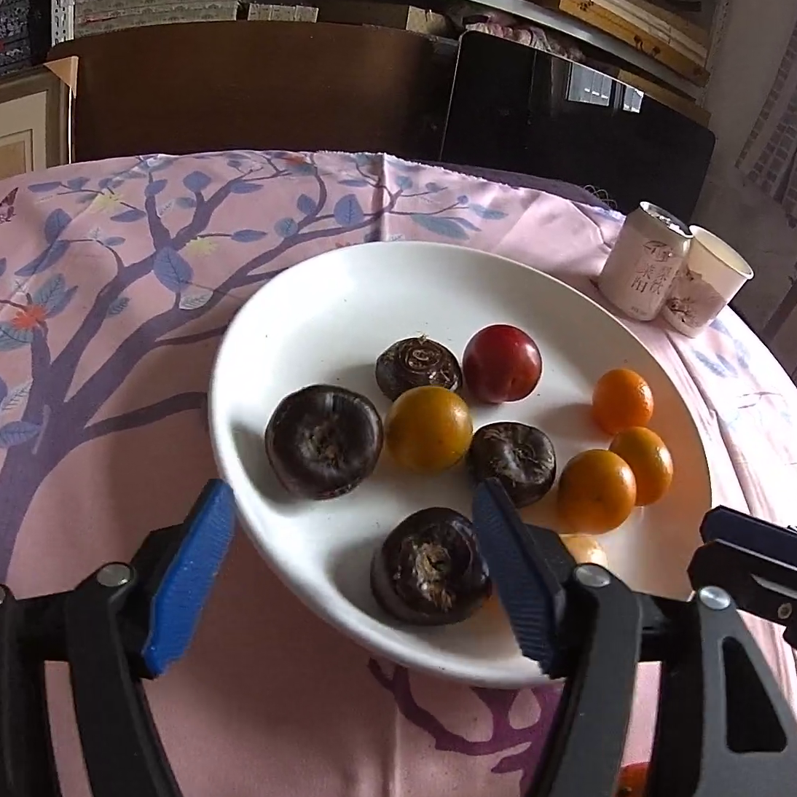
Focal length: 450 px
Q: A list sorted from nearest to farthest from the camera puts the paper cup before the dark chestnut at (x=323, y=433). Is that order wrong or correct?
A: wrong
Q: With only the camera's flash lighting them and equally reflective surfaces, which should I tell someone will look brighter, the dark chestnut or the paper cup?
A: the dark chestnut
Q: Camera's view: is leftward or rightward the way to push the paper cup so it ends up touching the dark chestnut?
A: leftward
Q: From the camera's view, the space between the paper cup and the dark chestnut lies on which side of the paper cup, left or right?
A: left
